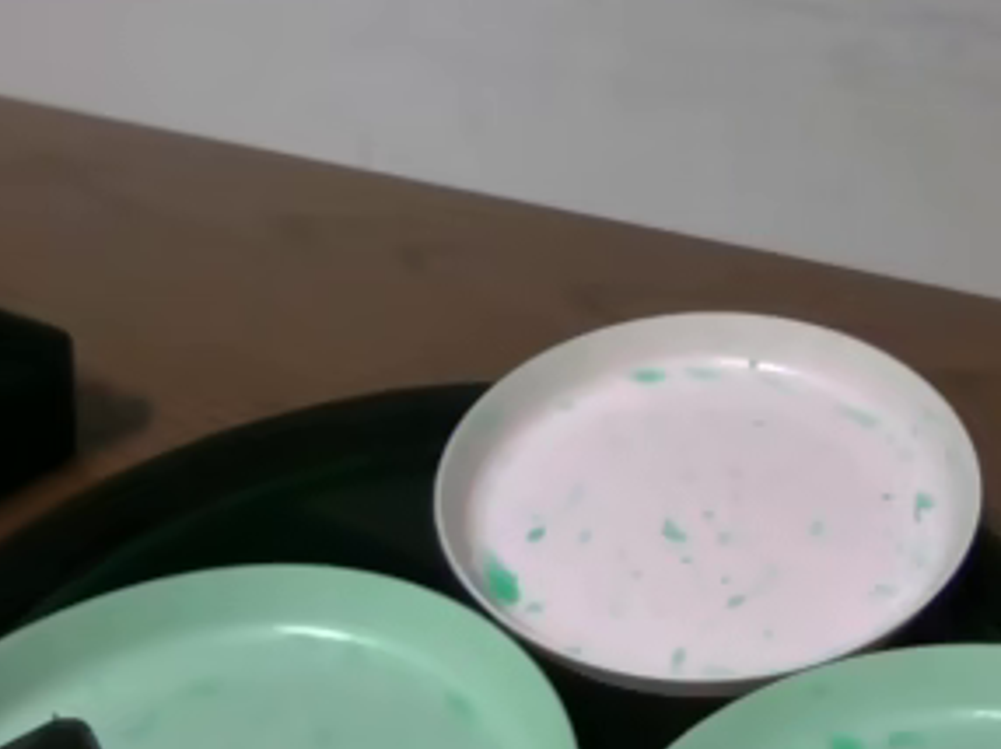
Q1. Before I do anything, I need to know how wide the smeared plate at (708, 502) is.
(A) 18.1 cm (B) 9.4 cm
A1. (A)

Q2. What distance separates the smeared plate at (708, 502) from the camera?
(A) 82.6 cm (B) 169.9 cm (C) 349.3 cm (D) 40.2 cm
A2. (D)

